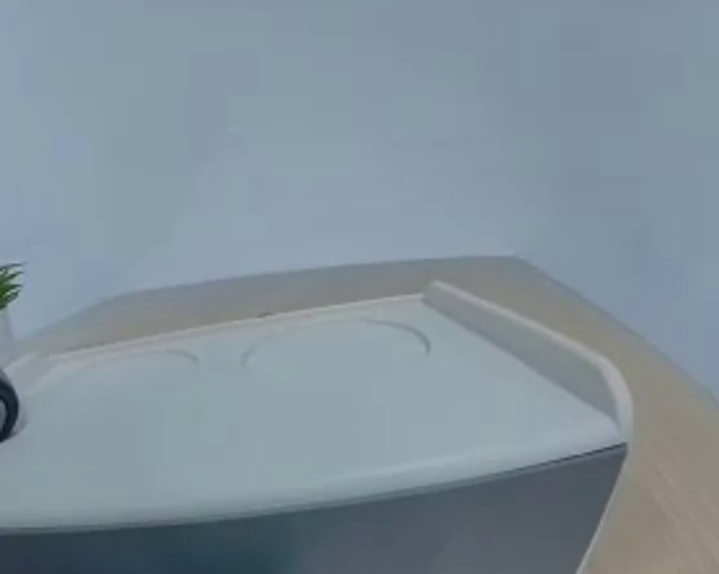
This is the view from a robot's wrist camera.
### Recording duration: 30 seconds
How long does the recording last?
The recording lasts 30 seconds.

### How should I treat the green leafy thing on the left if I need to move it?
Gently, without crushing the leaves.

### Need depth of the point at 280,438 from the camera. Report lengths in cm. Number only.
10.1

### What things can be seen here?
A white surface with a raised rim, a light wood-toned surface, some green leaves, part of a dark rounded object and a plain wall.

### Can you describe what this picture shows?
A pale, tray-like surface with a raised rim and two faint round outlines sits on a light wood-toned surface against a plain bluish-grey wall, with a bit of greenery and a dark rounded object at the left edge.

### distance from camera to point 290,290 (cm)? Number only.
65.4

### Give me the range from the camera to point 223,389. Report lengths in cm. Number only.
13.5

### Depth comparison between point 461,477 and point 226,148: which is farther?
point 226,148

